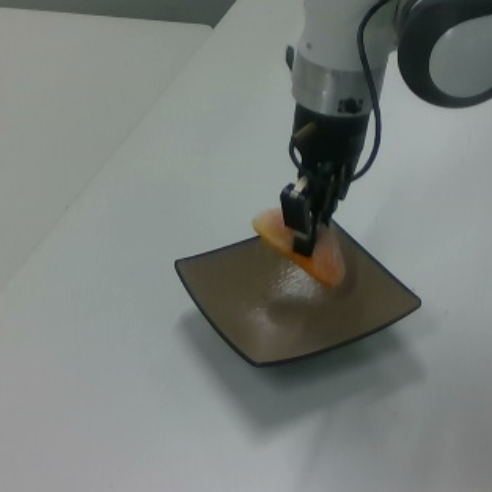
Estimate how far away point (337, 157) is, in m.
0.952
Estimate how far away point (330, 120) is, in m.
0.931
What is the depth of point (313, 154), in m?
0.955
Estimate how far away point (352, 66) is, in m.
0.888
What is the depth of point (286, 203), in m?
0.972
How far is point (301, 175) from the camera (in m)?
0.970
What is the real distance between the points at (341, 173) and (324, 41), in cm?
16.7
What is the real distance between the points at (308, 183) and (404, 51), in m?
0.200
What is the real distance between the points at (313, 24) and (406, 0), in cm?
8.7
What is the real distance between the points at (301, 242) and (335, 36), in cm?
24.3
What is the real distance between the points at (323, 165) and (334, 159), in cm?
1.9
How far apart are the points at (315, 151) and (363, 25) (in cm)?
14.1
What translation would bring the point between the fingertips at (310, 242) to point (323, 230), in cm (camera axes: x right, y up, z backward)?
1.4, 1.4, -0.2
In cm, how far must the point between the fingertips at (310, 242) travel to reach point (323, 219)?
3.0
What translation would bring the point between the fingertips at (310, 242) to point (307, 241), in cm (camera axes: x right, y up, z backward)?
-0.7, 0.2, 3.0
